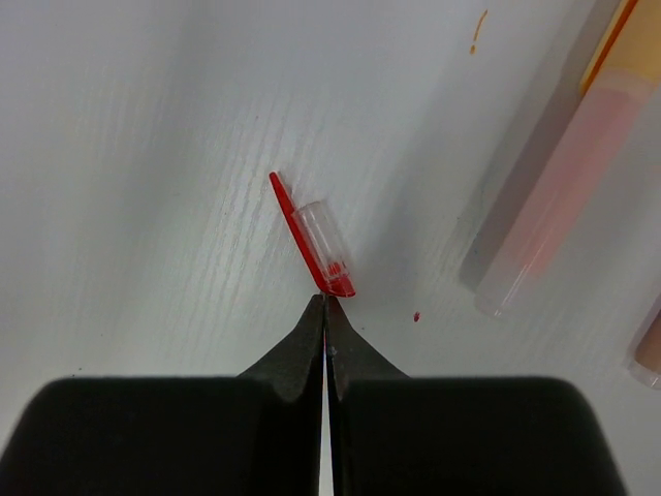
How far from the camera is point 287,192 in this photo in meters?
0.146

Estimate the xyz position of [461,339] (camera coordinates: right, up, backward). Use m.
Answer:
(0.049, -0.034, -0.150)

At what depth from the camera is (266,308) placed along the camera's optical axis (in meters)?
0.157

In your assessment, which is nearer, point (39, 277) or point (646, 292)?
point (646, 292)

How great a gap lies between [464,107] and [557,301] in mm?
75

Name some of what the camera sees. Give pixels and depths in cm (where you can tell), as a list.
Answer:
- pinkish translucent tube (563, 171): 12.1 cm
- small clear pen cap (320, 236)

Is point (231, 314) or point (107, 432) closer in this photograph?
point (107, 432)

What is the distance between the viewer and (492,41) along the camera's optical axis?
128 millimetres

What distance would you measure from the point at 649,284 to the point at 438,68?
4.08 inches

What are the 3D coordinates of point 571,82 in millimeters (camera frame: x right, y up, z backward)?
(78, 53, -128)

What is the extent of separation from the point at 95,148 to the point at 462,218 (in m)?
0.138

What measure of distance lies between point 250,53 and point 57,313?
0.433 ft

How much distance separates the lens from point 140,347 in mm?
167

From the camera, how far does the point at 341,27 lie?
13.2 centimetres

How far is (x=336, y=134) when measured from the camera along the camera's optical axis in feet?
0.459

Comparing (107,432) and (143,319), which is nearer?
(107,432)

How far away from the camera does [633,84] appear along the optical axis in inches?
4.32

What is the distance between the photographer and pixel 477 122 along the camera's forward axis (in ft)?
0.439
